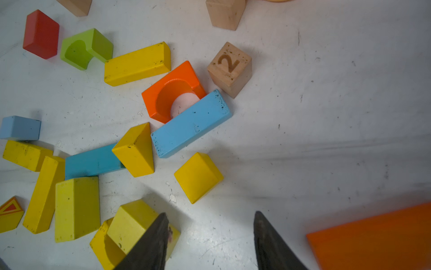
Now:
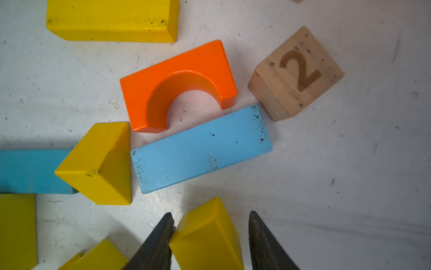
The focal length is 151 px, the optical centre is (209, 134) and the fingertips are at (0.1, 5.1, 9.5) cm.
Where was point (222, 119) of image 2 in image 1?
[198, 102]
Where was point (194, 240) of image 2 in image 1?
[189, 172]
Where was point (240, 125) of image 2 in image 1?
[208, 102]
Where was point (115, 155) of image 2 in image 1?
[142, 138]
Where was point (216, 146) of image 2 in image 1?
[197, 118]
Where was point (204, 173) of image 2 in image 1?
[193, 136]
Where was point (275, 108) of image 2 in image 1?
[226, 87]
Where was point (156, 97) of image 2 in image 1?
[161, 98]
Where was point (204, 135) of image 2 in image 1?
[190, 113]
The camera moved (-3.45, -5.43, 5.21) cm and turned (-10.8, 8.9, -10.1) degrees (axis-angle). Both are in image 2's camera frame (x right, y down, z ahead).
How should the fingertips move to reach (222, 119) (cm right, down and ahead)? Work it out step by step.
Match in image 1: (198, 102)
Lens distortion: small
Without the rotation = (198, 102) rotated by (10.8, -8.9, 10.1) degrees = (182, 66)
Shift in y = 66 - 119 = -53 px
Pixels from centre = 66 - 134 = -68 px
Depth = (focal length · move down - pixels from centre · move ahead) / shift = (151 · (-5.43) - (-68) · 5.21) / (-53) = (-819.93 - (-354.28)) / (-53) = -465.65 / (-53) = 8.8 cm
Right of the camera = (x - centre x) · depth / focal length = (222 - 209) · 8.8 / 151 = 0.8 cm
Down from the camera = (y - centre y) · depth / focal length = (119 - 134) · 8.8 / 151 = -0.9 cm
Offset = (right, down, depth) - fingertips = (0.8, -0.9, 8.8) - (0.1, 5.1, 9.5) = (0.7, -6.0, -0.7) cm
Would the fingertips close on that exact spot? no
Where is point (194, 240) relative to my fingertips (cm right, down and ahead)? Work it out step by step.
Match in image 1: (189, 172)
Lens distortion: small
Without the rotation = (189, 172) rotated by (10.8, -8.9, 10.1) degrees = (161, 138)
Shift in y = 138 - 240 = -102 px
Pixels from centre = 138 - 134 = 4 px
Depth = (focal length · move down - pixels from centre · move ahead) / shift = (151 · (-5.43) - 4 · 5.21) / (-102) = (-819.93 - 20.84) / (-102) = -840.77 / (-102) = 8.2 cm
Right of the camera ≈ -0.8 cm
Down from the camera ≈ 5.4 cm
Offset = (right, down, depth) - fingertips = (-0.8, 5.4, 8.2) - (0.1, 5.1, 9.5) = (-0.9, 0.3, -1.3) cm
Would the fingertips close on that exact spot? yes
